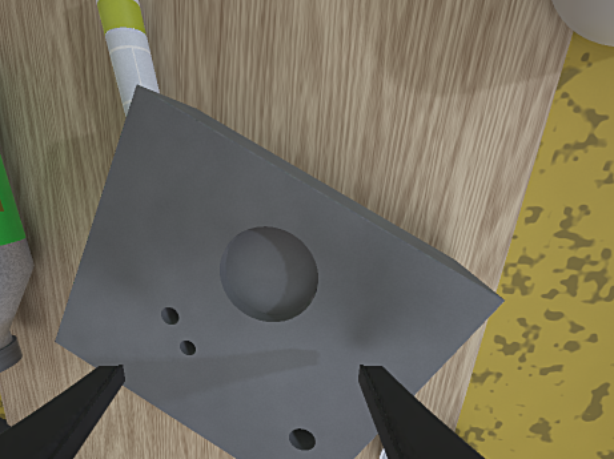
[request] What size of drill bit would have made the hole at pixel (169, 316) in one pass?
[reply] 0.3 in
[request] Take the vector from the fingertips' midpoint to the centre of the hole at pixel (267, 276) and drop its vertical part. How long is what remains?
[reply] 1.1 in
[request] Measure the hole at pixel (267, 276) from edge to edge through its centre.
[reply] 1.6 in
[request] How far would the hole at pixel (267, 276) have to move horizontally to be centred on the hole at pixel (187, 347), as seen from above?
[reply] 2.1 in
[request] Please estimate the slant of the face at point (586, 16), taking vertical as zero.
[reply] 8 degrees
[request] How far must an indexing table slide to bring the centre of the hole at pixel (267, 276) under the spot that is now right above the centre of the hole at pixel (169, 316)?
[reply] 2.0 in
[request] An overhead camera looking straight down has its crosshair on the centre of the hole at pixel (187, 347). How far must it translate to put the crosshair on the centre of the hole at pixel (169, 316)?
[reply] 0.7 in
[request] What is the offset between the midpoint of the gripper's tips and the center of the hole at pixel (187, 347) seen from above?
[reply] 1.4 in
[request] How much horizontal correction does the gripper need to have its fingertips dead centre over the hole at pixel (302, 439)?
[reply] 2.1 in
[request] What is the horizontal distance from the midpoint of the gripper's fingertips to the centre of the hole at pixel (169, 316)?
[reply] 1.6 in
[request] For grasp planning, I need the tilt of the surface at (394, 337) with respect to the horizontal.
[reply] 0 degrees
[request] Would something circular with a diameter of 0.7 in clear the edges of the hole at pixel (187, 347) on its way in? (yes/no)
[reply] No
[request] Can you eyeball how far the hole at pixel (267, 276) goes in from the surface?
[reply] 0.3 in
